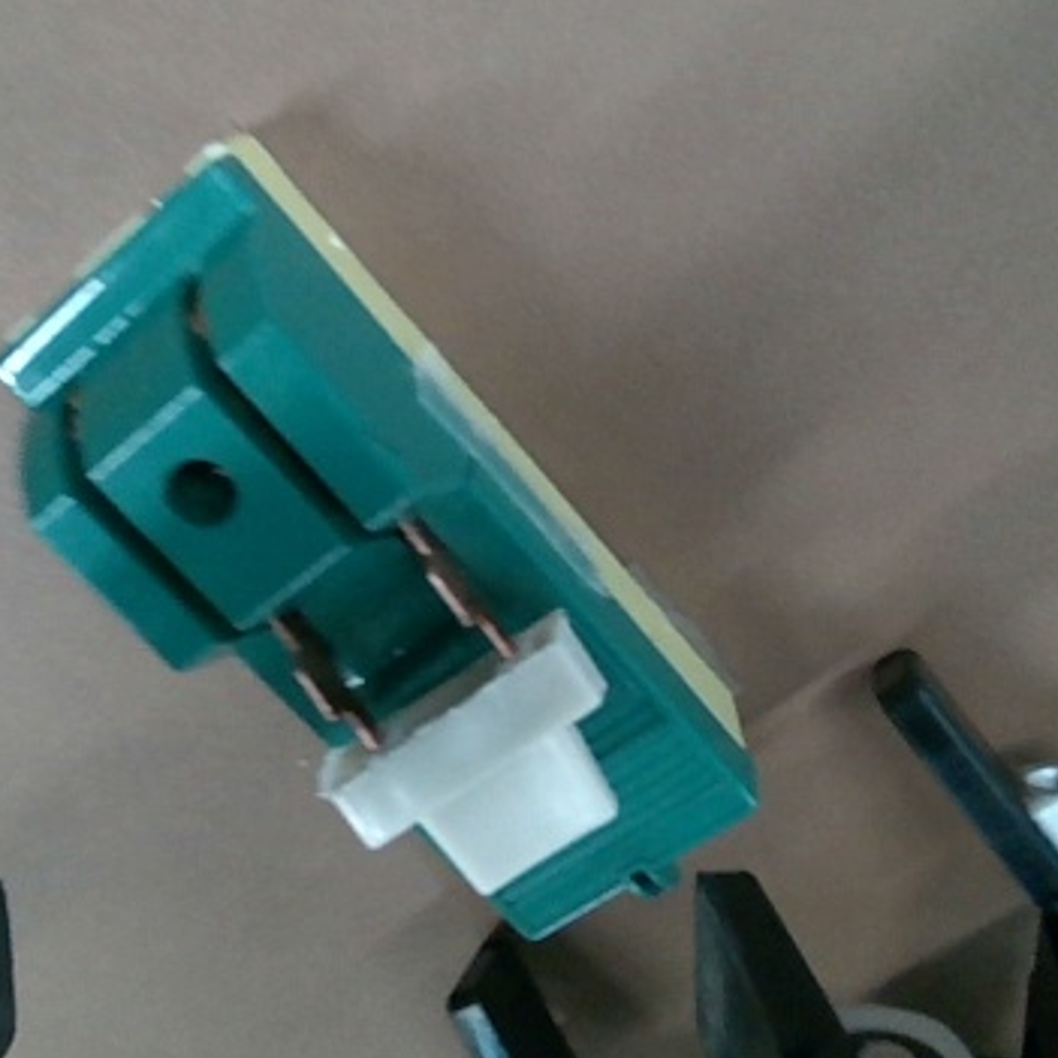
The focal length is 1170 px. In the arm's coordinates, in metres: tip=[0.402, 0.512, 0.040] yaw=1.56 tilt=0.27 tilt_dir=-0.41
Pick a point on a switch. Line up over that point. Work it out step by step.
Switch: pixel (366, 559)
Spot straight below the gripper: (390, 741)
Error right in the image ≈ 0.002 m
Error up in the image ≈ 0.052 m
Image right, in the arm's axes = (cos(yaw), sin(yaw)) = (cos(1.56), sin(1.56)) = (0.011, 1.000)
Image up, in the arm's axes = (-sin(yaw), cos(yaw)) = (-1.000, 0.011)
Move = error right × image right + error up × image up = 0.002 × (0.011, 1.000) + 0.052 × (-1.000, 0.011) = (-0.052, 0.003) m
New position = tip + move = (0.402, 0.512) + (-0.052, 0.003) = (0.350, 0.515) m
Length of the move = √((-0.052)² + 0.003²) = 0.052 m
Lined up before moving (within 0.02 m)? 0.052 ≥ 0.02, so no
